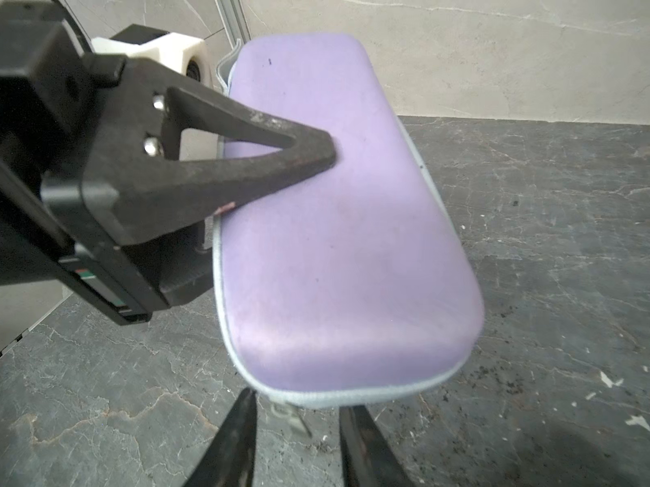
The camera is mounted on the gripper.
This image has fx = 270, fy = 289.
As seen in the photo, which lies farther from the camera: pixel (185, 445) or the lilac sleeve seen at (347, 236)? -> pixel (185, 445)
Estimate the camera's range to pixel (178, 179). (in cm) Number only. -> 7.2
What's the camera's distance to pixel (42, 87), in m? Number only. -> 0.057
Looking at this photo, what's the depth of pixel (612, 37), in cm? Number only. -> 34.9
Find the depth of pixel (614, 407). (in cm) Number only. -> 20.3
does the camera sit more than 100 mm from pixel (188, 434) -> yep
